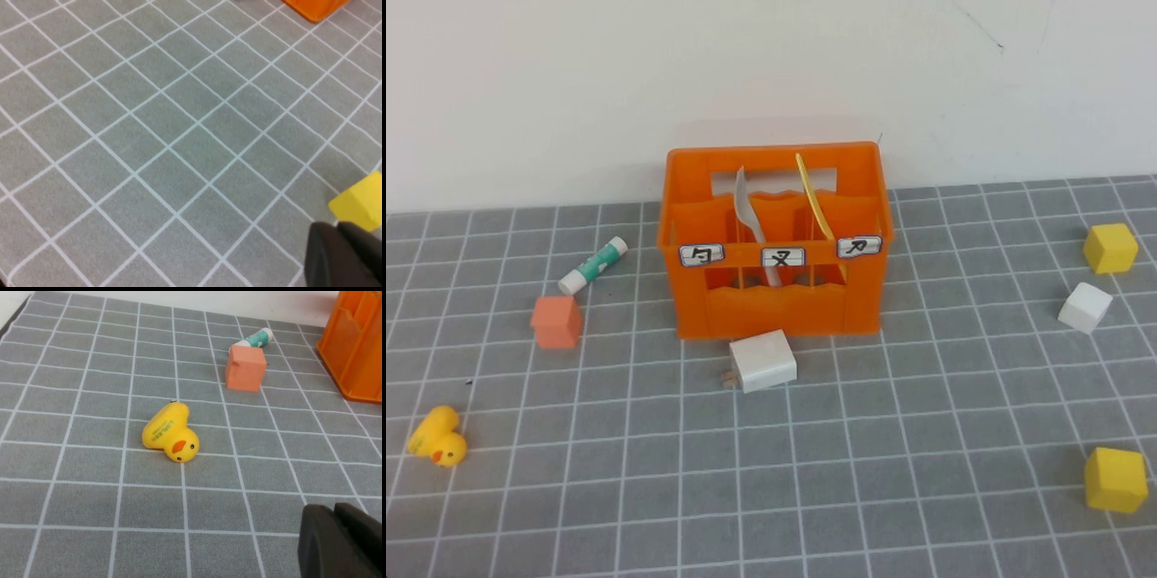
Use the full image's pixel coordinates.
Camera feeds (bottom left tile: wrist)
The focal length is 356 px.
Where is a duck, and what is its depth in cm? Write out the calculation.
Position in the image: (170, 436)
Endpoints: (152, 418), (199, 442)
Size in the image = √((199 − 152)² + (442 − 418)²) = 53 px
Actual size ≈ 4.6 cm
Depth = focal length × actual size ÷ size in the image = 356 × 4.6 ÷ 53 = 30.9 cm
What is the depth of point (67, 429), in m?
0.322
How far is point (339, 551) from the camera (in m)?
0.083
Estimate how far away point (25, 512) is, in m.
0.252
